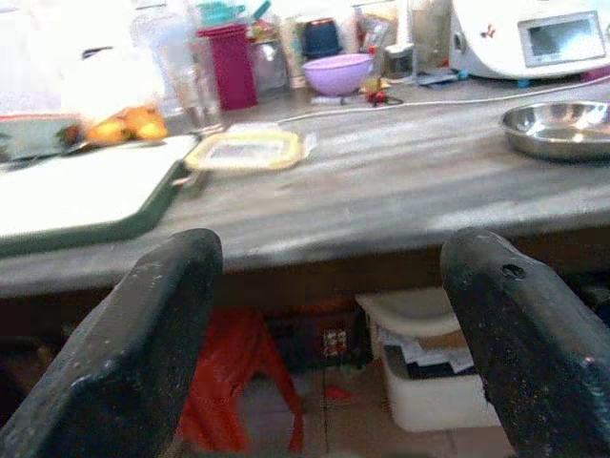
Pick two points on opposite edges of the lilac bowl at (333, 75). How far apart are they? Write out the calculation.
True span ≈ 12.1 cm
Edges: (307, 79), (371, 71)
Apparent span = sqrt((371 - 307)^2 + (79 - 71)^2) = 64 px
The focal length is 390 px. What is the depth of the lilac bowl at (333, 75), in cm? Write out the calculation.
Depth = focal length * true span / apparent span = 390 * 12.1 / 64 = 73.7 cm
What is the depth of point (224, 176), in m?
0.473
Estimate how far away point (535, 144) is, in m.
0.369
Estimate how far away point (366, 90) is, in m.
0.695
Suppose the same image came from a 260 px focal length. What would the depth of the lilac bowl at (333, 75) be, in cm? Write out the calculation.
Depth = focal length * true span / apparent span = 260 * 12.1 / 64 = 49.2 cm
